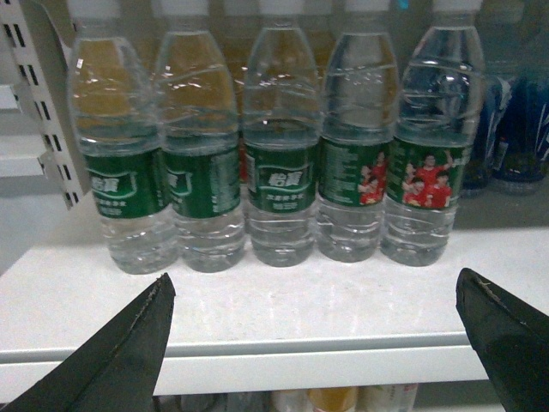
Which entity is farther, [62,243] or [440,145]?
[62,243]

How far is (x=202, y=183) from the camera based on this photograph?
0.266m

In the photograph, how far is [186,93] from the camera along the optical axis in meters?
0.242

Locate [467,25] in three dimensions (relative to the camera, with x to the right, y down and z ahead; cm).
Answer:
(12.9, -13.3, 24.1)

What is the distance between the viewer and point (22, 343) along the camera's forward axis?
250 millimetres

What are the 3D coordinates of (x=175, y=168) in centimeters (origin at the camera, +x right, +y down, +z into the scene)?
(-8.2, -3.5, 26.4)

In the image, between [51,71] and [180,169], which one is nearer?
[180,169]

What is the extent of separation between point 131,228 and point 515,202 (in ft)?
1.456

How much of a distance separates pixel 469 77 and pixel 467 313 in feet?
0.722

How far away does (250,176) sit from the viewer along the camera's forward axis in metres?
0.285

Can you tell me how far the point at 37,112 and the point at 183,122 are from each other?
1.256 feet

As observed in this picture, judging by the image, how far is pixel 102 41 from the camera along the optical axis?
23.3 cm

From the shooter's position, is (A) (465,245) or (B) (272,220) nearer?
(B) (272,220)

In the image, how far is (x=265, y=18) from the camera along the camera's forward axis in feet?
0.782

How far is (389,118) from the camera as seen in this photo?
267mm

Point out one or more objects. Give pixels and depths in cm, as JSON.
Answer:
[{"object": "white shelf", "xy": [283, 310], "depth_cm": 27.9}]

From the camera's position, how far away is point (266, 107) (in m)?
0.256

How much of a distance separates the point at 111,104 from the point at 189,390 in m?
0.214
